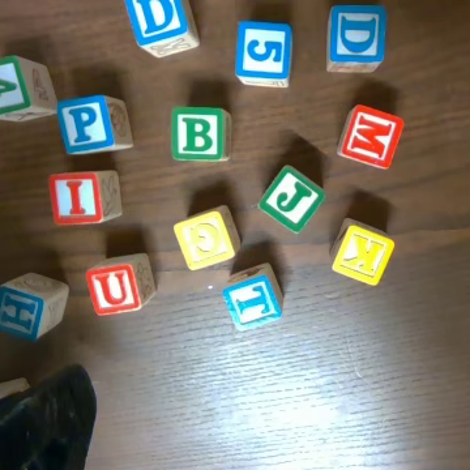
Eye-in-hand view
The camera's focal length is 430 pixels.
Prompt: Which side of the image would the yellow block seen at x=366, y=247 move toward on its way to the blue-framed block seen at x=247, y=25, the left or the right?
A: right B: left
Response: B: left

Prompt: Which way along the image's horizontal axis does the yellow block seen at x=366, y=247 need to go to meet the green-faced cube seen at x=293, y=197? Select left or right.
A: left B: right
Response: A: left

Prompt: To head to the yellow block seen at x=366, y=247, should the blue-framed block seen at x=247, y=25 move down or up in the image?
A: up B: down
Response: B: down

